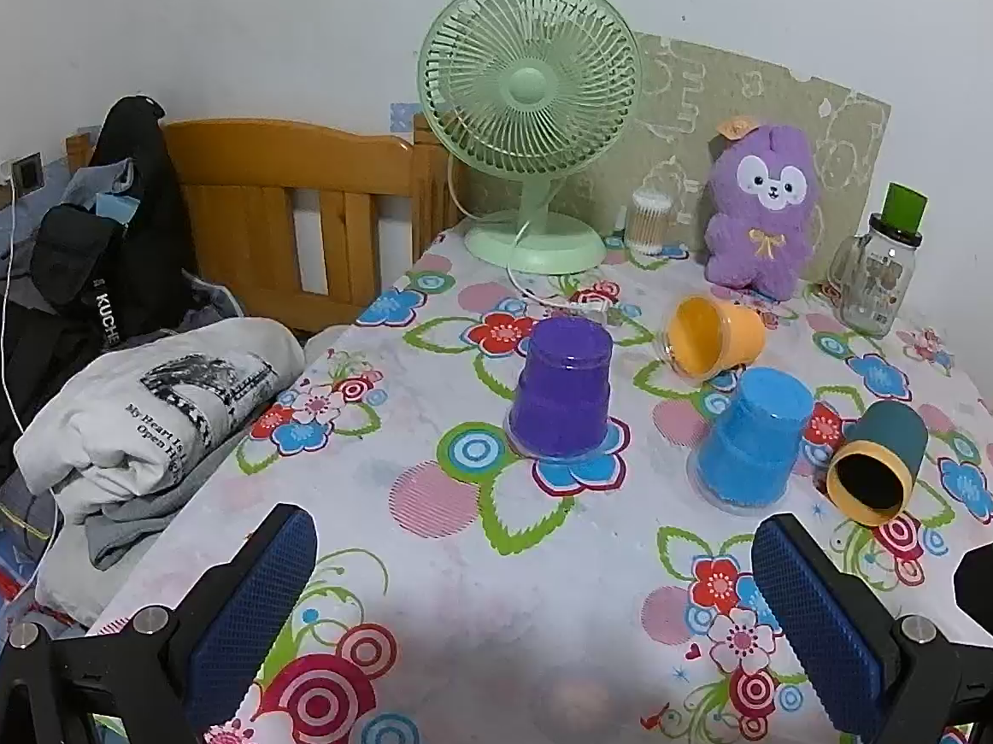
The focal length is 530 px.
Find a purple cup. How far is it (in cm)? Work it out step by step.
Position in the image: (562, 387)
Edges: (553, 458), (568, 315)
Size in pixels = √((568 - 553)² + (458 - 315)²) = 144 px
True size ≈ 9.5 cm
Distance from the camera = focal length · true size / size in pixels = 530 · 9.5 / 144 = 35.0 cm
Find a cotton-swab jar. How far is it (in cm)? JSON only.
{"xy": [650, 220], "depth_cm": 65.0}
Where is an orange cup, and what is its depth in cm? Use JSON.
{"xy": [714, 336], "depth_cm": 44.9}
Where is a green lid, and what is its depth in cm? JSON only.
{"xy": [903, 207], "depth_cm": 47.5}
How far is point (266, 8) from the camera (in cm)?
61.1
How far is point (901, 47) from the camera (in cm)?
47.4
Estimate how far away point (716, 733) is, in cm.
19.6
